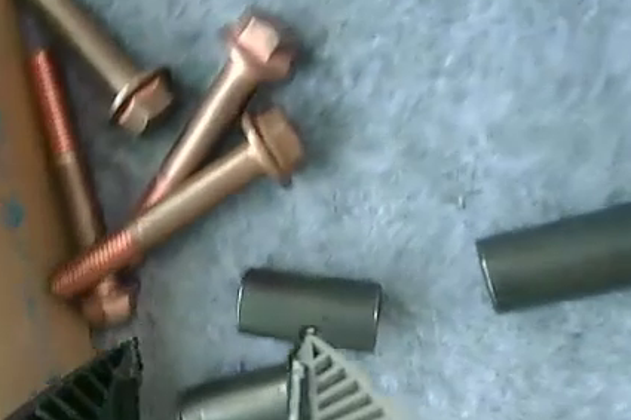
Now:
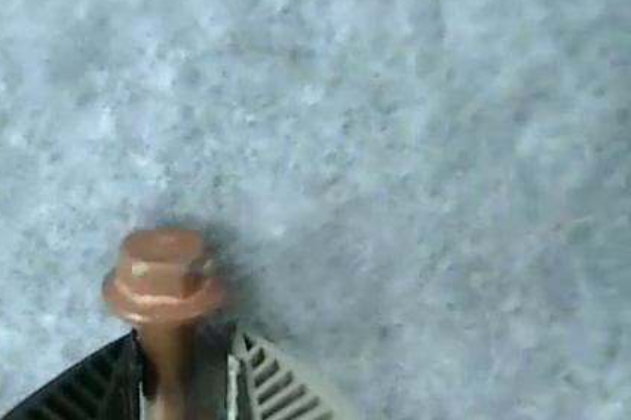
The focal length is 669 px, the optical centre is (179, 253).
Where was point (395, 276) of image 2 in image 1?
[617, 24]
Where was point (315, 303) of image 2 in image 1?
[541, 57]
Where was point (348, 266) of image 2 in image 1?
[571, 18]
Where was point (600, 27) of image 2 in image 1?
out of view
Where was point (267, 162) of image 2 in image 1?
out of view
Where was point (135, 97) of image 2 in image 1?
out of view
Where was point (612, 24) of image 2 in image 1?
out of view
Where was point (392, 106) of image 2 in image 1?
out of view
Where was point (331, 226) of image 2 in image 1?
out of view
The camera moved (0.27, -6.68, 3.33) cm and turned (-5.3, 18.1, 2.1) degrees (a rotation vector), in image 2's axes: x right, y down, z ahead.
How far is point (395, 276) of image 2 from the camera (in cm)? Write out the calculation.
Match in image 1: (617, 24)
Lens distortion: small
Without the rotation = (617, 24) rotated by (5.3, -18.1, -2.1) degrees = (361, -22)
Shift in y = -22 - 276 = -298 px
Pixels from centre = -22 - 253 = -275 px
Depth = (focal length * move down - pixels from centre * move ahead) / shift = (669 * (-6.68) - (-275) * 3.33) / (-298) = (-4468.92 - (-915.75)) / (-298) = -3553.17 / (-298) = 11.9 cm
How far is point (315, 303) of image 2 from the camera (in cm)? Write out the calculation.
Match in image 1: (541, 57)
Lens distortion: small
Without the rotation = (541, 57) rotated by (5.3, -18.1, -2.1) degrees = (300, 4)
Shift in y = 4 - 303 = -299 px
Pixels from centre = 4 - 253 = -249 px
Depth = (focal length * move down - pixels from centre * move ahead) / shift = (669 * (-6.68) - (-249) * 3.33) / (-299) = (-4468.92 - (-829.17)) / (-299) = -3639.75 / (-299) = 12.2 cm
